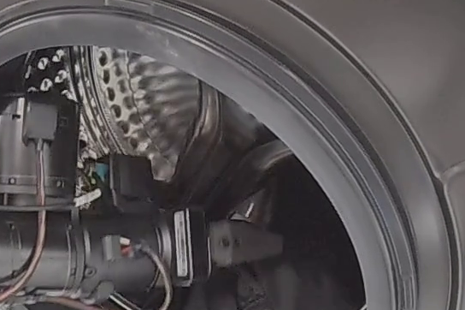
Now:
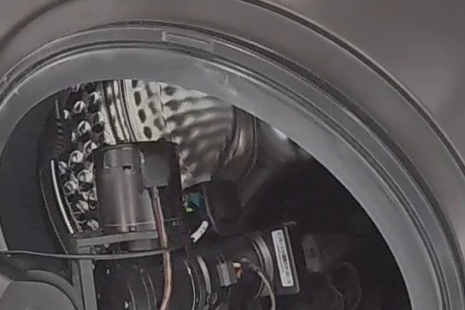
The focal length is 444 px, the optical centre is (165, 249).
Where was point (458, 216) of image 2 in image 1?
[404, 177]
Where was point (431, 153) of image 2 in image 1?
[374, 112]
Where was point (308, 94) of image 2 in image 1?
[249, 54]
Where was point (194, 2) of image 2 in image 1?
out of view
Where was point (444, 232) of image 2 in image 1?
[390, 193]
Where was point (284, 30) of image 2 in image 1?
out of view
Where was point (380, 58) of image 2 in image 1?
[320, 16]
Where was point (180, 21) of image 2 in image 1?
out of view
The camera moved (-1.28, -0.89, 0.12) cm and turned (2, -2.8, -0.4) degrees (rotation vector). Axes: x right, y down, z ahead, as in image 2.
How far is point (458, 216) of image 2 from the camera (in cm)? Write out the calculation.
Same point in image 1: (404, 177)
Lens distortion: too large to triangulate
Depth ≈ 14.8 cm
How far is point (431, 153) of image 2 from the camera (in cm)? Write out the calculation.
Same point in image 1: (374, 112)
Lens distortion: too large to triangulate
Depth ≈ 14.1 cm
